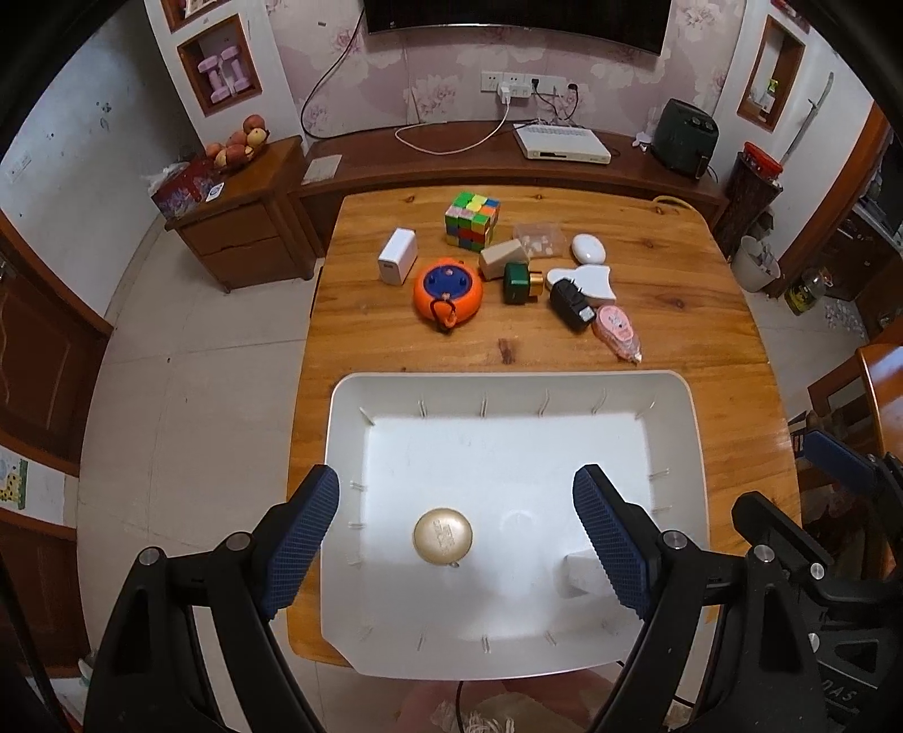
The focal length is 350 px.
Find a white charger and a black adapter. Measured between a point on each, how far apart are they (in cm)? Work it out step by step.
White charger: at (398, 256), depth ≈ 37.8 cm
Black adapter: at (571, 303), depth ≈ 35.8 cm
Offset across the image ≈ 20.1 cm
Depth offset = 37.8 − 35.8 = 2.0 cm
Distance = √(offset across the image² + depth offset²) = √(20.1² + 2.0²) = 20.2 cm
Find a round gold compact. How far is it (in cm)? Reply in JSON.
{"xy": [443, 534], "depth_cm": 28.5}
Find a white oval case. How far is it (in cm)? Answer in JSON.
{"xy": [588, 248], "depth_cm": 40.9}
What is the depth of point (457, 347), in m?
0.378
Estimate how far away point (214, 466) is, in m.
0.972
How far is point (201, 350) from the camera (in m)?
1.164
